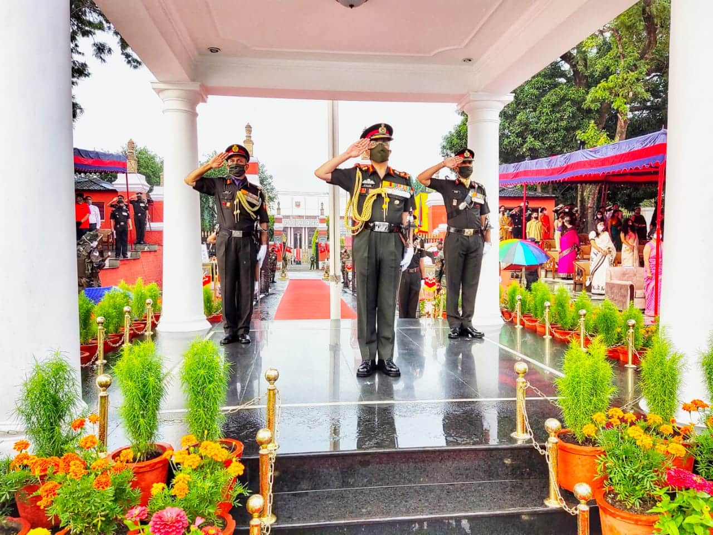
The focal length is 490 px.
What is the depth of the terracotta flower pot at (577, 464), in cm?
261.9
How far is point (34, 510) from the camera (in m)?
2.21
